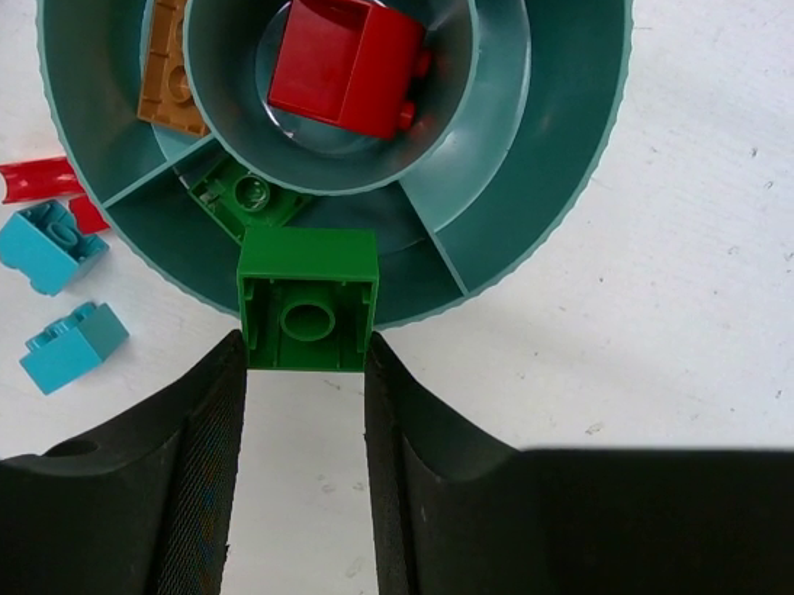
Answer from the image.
Which side of the image would the blue brick at pixel x=41, y=244 move toward on its way to the red lego at pixel x=350, y=57, the left or the right?
=> Right
Given the red lego at pixel x=350, y=57, is the blue brick at pixel x=41, y=244 down or up from it in the picture?
=> Down
is the red lego at pixel x=350, y=57 less than 7 cm across
Write 1 for yes and 0 for no.
=> 1
If the red lego at pixel x=350, y=57 were pushed to the blue brick at pixel x=41, y=244, would it move closer to the viewer or farther from the viewer?
=> Farther
Is the blue brick at pixel x=41, y=244 skinnier than 5.9 cm? Write 1 for yes and 0 for no.
=> 1
